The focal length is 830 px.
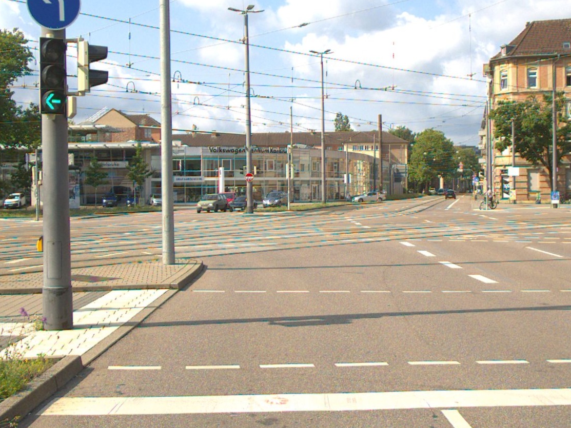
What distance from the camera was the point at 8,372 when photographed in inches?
241

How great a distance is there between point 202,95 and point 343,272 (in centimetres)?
1865

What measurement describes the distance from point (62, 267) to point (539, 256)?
11701mm

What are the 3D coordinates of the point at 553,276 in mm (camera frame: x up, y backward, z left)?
(-1172, -16560, -5319)

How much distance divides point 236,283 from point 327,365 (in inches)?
275

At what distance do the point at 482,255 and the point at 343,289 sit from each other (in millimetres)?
8301

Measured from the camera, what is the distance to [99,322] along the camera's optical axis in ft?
32.7

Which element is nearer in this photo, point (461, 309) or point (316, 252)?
point (461, 309)

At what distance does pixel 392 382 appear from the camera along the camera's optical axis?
6.99m

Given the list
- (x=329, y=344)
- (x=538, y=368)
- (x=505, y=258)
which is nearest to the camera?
(x=538, y=368)

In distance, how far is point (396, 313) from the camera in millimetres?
11000

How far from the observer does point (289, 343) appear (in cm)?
880

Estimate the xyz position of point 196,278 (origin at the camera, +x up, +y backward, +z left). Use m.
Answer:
(-1.12, -15.09, 1.62)

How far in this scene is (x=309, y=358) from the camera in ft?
26.1

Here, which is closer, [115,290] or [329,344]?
[329,344]

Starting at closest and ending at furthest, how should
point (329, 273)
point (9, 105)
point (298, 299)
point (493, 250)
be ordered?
point (298, 299) < point (329, 273) < point (493, 250) < point (9, 105)

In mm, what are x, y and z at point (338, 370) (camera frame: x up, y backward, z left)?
(-1316, -7319, -464)

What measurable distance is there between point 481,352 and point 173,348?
122 inches

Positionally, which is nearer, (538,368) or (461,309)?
(538,368)

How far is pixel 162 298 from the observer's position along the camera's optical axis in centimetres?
1223

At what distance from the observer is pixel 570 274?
16.7 meters

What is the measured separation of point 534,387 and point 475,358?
1.13 m

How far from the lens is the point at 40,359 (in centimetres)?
709
